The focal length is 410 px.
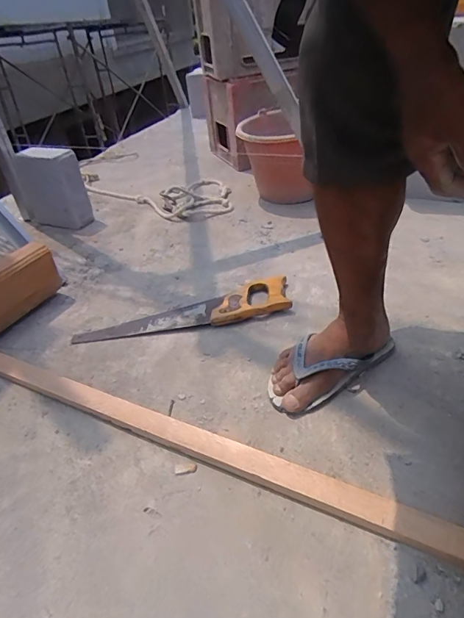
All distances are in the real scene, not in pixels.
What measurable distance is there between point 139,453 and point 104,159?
1441 millimetres

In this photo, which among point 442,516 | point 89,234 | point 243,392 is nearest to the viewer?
point 442,516

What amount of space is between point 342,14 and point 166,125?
191.5 centimetres

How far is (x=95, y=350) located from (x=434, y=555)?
579mm

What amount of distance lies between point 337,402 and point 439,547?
0.22 meters

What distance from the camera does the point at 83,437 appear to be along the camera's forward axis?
596mm

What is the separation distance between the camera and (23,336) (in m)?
0.79

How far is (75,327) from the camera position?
0.80 metres

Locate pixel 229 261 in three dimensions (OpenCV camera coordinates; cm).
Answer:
(-0.5, -10.8, 93.9)

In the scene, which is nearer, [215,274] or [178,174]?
[215,274]

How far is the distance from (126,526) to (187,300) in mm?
443

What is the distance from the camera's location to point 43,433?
1.988 feet

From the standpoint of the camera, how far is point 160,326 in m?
0.77

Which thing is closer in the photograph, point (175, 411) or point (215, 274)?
point (175, 411)

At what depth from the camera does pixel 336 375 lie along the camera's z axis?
60.9cm

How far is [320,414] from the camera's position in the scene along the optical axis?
0.58 meters

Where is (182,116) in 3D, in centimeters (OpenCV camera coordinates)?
(-26.3, -102.8, 221.5)

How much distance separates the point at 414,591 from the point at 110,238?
0.98 m

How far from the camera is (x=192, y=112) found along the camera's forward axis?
2.15m

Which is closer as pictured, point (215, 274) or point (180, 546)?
point (180, 546)

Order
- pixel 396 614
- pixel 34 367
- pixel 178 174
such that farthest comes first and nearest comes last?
pixel 178 174, pixel 34 367, pixel 396 614

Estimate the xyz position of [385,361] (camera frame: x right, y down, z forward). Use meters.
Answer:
(0.241, 0.083, 0.649)

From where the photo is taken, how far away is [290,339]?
715mm
